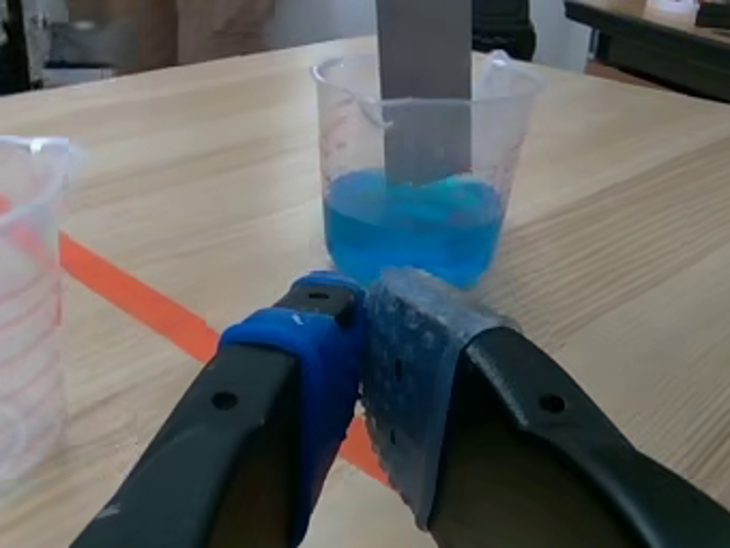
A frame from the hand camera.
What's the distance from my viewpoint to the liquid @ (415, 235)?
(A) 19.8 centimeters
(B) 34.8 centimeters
B
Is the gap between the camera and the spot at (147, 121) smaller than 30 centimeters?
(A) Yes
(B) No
B
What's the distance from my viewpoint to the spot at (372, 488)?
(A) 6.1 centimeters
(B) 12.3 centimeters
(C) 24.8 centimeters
C
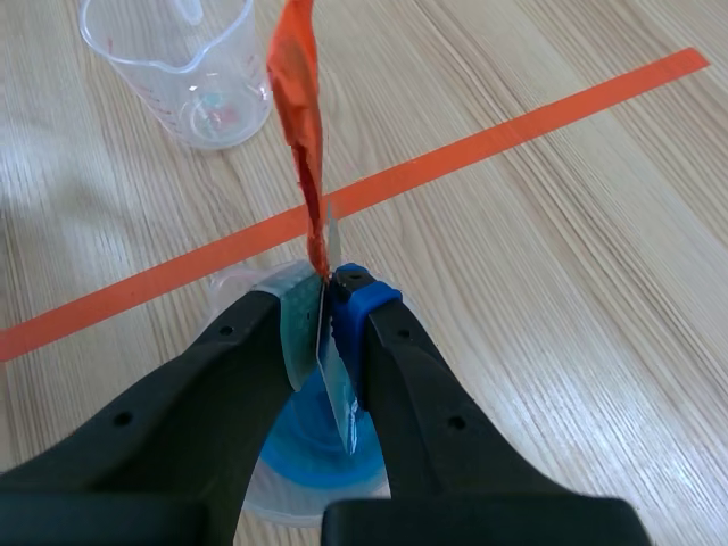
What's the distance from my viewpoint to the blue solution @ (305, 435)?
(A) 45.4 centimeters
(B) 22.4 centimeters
B
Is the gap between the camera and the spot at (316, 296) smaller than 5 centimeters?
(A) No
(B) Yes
A
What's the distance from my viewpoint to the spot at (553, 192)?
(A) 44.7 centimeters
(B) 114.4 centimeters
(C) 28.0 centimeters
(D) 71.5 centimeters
C
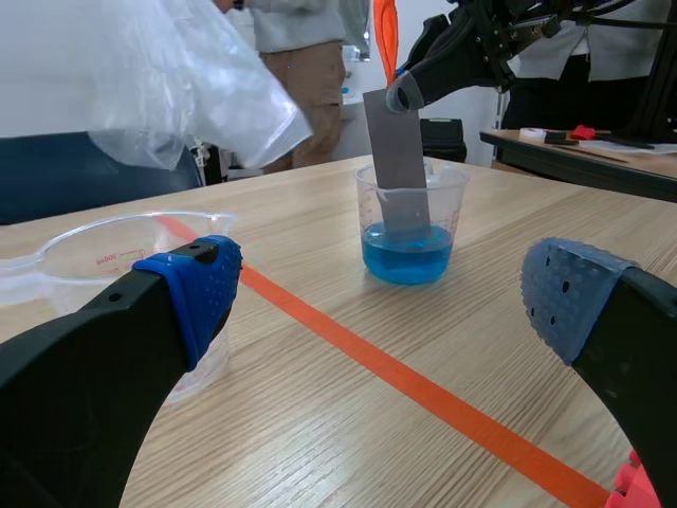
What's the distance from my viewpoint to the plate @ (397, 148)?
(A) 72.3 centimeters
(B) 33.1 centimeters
B
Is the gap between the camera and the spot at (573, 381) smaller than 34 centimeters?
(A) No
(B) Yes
B
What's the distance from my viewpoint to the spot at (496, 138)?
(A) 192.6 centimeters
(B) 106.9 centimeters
B
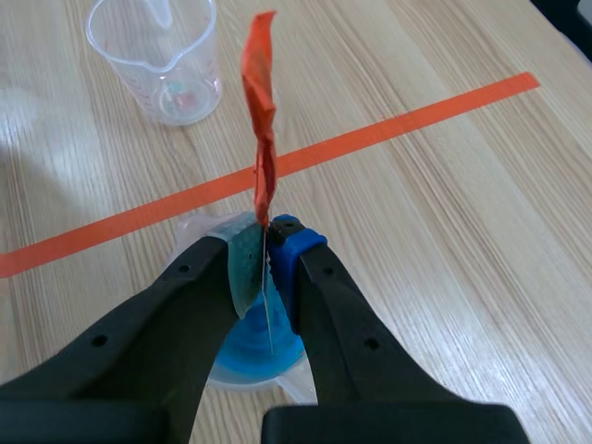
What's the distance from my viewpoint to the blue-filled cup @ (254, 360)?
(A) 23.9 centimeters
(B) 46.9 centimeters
A
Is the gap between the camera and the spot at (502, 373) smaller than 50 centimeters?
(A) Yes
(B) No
A
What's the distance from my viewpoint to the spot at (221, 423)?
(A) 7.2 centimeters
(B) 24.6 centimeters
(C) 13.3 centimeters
B
